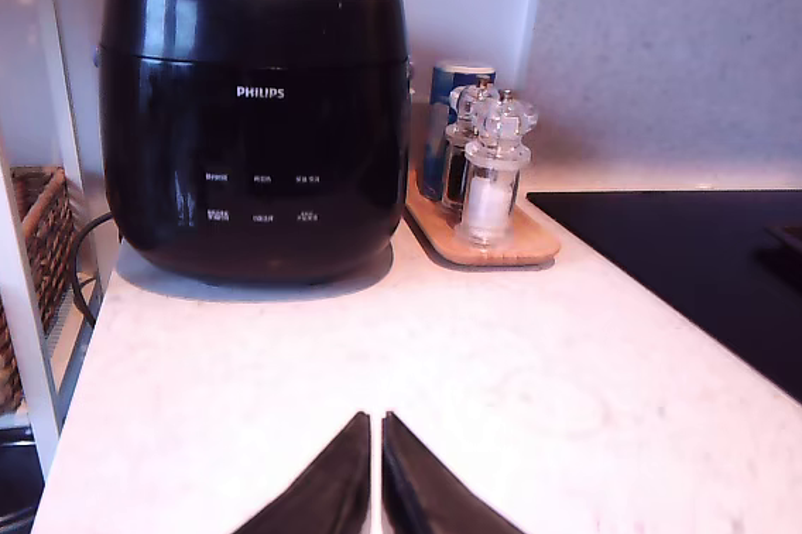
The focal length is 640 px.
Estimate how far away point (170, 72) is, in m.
0.402
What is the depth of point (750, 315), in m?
0.506
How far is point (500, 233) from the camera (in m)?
0.571
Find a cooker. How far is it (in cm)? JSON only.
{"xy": [253, 125], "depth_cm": 41.3}
